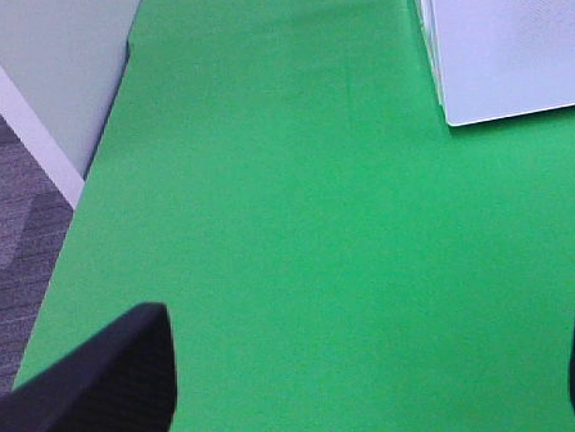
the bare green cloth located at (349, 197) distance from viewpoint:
21.2 inches
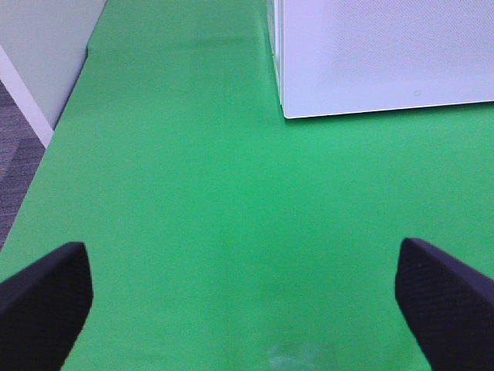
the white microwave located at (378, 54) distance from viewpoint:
18.8 inches
